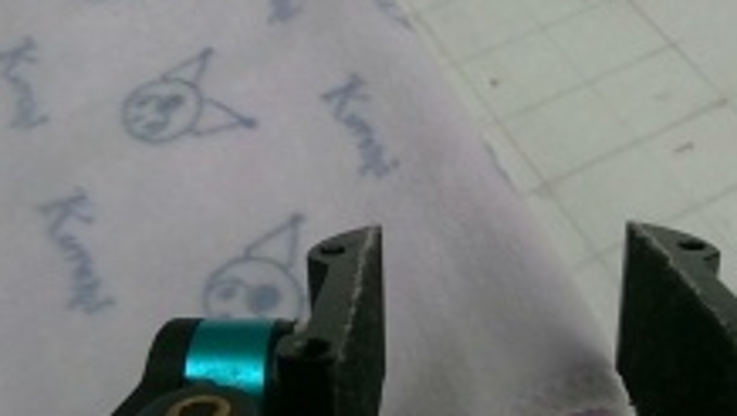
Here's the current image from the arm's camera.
[request] From where this photo was taken, how far away is pixel 153,214 (inches)?
[reply] 6.6 inches
[request] With pixel 522,343 as zero, what's the depth of pixel 197,238 (inches)?
[reply] 1.8 inches
[request] What's the depth to pixel 566,241 (inches)?
[reply] 5.4 inches
[request] Depth estimate for pixel 529,123, please. Report lengths in inches.
[reply] 6.2 inches
[request] Tell me the distance between the camera and pixel 583,45. Report lengths in inches.
[reply] 6.7 inches
[request] Compute the depth of pixel 103,15 in camera coordinates. Report lengths in inches.
[reply] 8.0 inches
[request] Measure pixel 153,214 to pixel 529,123, straight line. Report lengths in inches.
[reply] 3.3 inches
